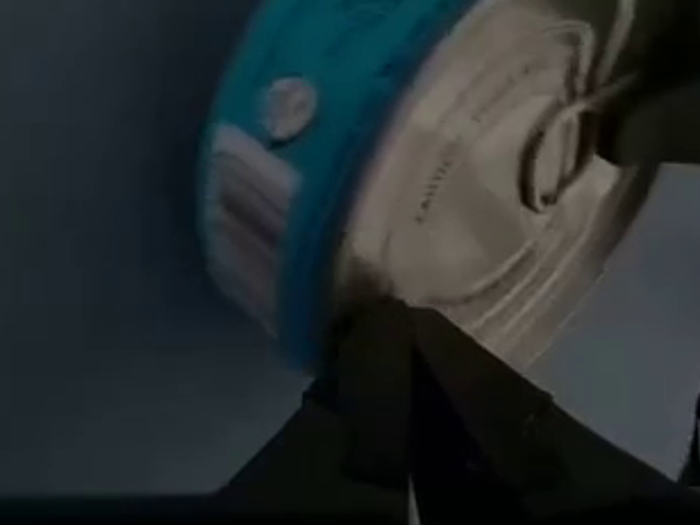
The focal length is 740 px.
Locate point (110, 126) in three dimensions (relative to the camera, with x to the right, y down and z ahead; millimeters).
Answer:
(-34, -19, 103)

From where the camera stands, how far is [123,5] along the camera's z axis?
0.333 ft

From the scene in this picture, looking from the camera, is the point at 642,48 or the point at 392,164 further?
the point at 642,48

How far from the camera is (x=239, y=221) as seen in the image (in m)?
0.105

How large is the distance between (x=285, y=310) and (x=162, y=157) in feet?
0.102

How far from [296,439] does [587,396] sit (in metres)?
0.210

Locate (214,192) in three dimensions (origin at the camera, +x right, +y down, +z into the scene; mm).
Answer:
(-20, -10, 107)

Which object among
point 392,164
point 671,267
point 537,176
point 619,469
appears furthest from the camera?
point 671,267

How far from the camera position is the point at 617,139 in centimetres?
12.5

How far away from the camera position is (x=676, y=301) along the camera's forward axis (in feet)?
1.071

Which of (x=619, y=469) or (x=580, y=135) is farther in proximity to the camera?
(x=580, y=135)

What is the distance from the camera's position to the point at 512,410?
7.3 cm

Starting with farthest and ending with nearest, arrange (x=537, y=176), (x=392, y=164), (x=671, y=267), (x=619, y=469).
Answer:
1. (x=671, y=267)
2. (x=537, y=176)
3. (x=392, y=164)
4. (x=619, y=469)

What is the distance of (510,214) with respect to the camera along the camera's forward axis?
4.78 inches

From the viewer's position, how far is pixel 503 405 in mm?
74

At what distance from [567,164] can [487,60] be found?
0.034 meters

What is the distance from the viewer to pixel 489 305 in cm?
12.8

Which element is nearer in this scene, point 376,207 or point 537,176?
point 376,207

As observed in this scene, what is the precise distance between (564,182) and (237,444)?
0.239ft

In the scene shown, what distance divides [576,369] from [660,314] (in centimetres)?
8.7

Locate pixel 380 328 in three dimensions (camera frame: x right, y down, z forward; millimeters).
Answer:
(4, 8, 94)

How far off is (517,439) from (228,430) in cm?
7.2

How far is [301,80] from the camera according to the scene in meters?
0.099
